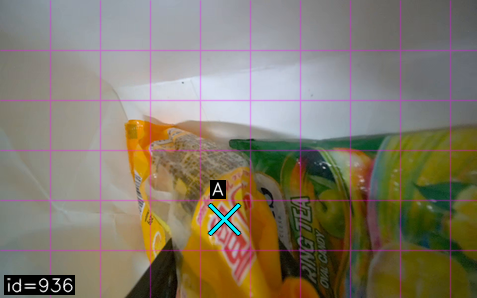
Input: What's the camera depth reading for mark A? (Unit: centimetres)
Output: 6.8 centimeters.
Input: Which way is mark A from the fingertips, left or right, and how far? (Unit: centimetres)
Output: Left 0.3 centimeters.
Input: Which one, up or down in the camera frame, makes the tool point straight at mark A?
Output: Up.
